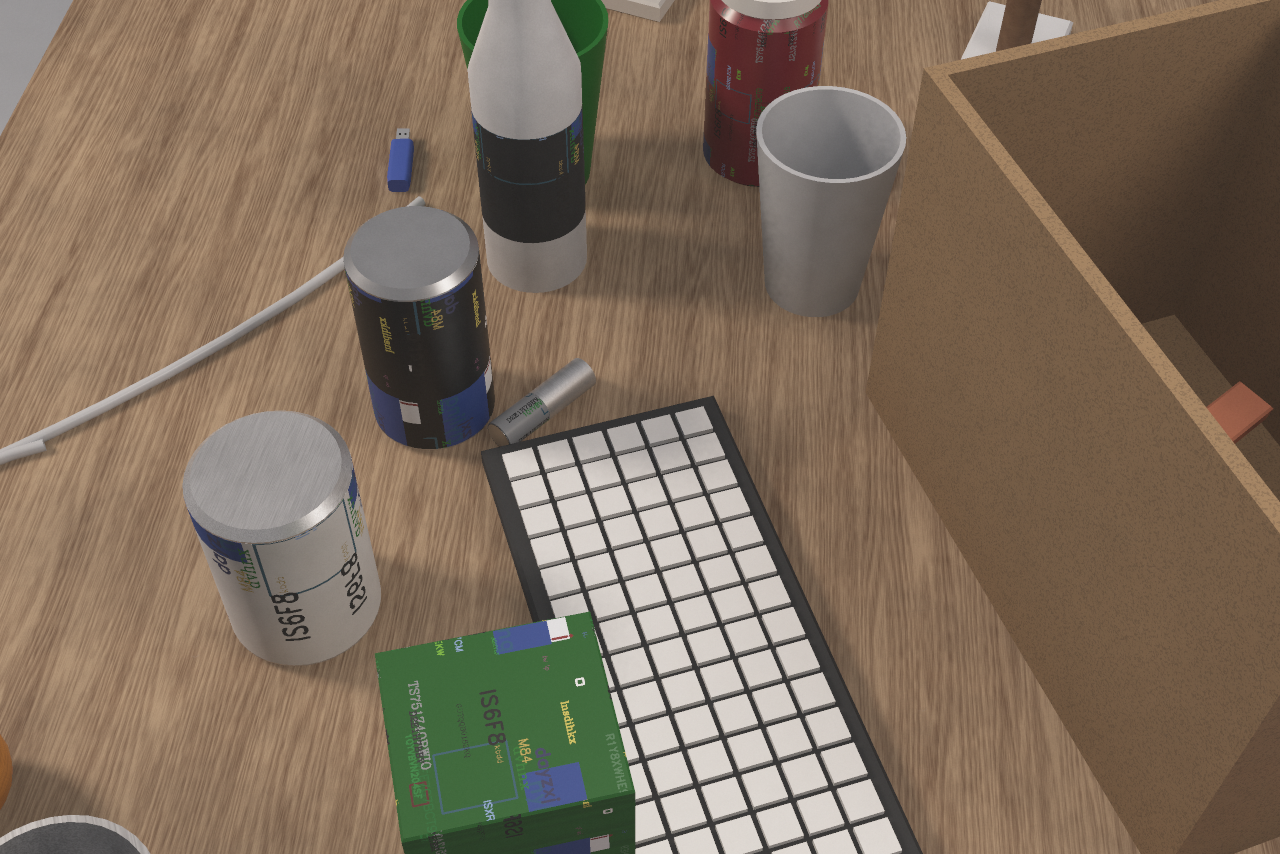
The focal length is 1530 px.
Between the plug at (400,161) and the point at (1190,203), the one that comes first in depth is the point at (1190,203).
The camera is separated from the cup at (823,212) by 808 mm.
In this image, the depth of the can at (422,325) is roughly 740 mm.
